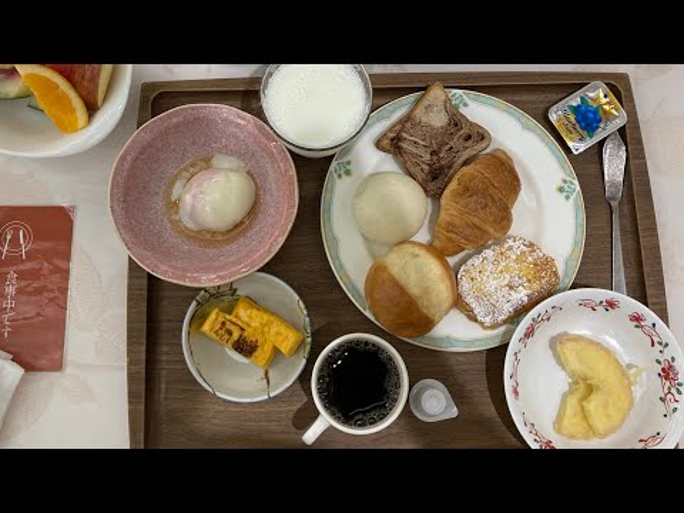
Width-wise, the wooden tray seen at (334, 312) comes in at 49.2 centimeters.
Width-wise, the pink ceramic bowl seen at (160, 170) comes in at 15.6 centimeters.
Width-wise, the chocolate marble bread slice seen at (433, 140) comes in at 7.1 centimeters.
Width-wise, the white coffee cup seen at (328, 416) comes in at 7.9 centimeters.
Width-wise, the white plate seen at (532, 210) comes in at 23.5 centimeters.
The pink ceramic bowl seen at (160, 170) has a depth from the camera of 72.3 centimeters.
